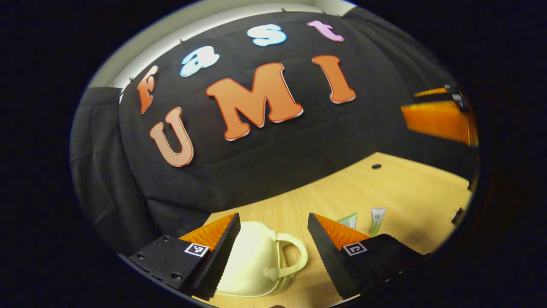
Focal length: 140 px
estimated depth of the spot at 310,185: 72.8 centimeters
depth to the spot at 238,158: 67.2 centimeters
measured depth of the spot at 366,189: 46.6 centimeters
range to the spot at 326,117: 65.1 centimeters
closer to viewer the spot at 358,244 vs the spot at 367,193: the spot at 358,244
measured depth of the spot at 367,74: 55.1 centimeters
range the spot at 366,189 to the spot at 358,244: 53.5 centimeters
